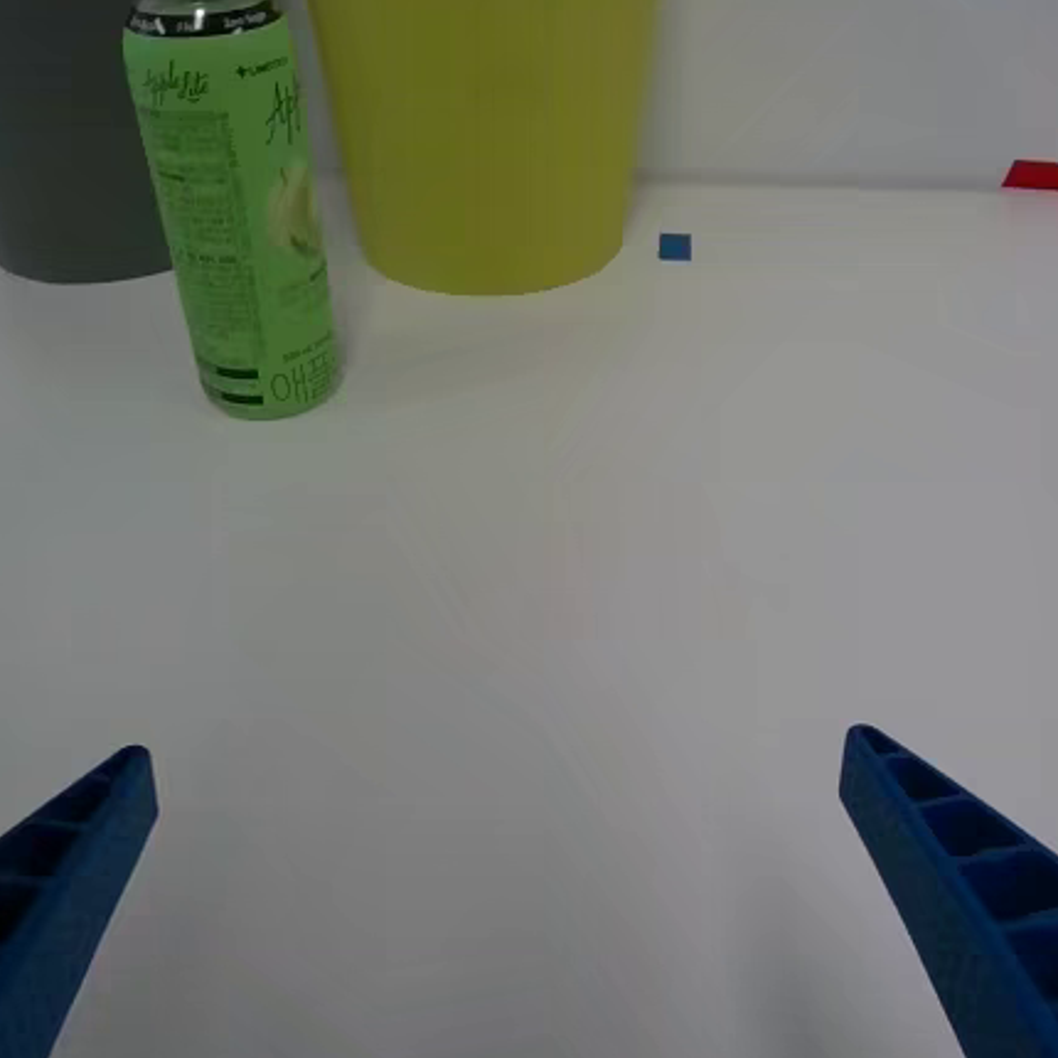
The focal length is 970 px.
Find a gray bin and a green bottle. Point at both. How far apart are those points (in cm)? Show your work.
Gray bin: at (62, 38), depth ≈ 46.1 cm
Green bottle: at (234, 173), depth ≈ 36.2 cm
Offset in the image plane ≈ 14.9 cm
Depth offset = 46.1 − 36.2 = 9.9 cm
Total distance = √(offset in the image plane² + depth offset²) = √(14.9² + 9.9²) = 17.9 cm
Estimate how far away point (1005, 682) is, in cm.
30.1
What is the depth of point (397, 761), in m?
0.282
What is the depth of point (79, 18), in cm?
45.8
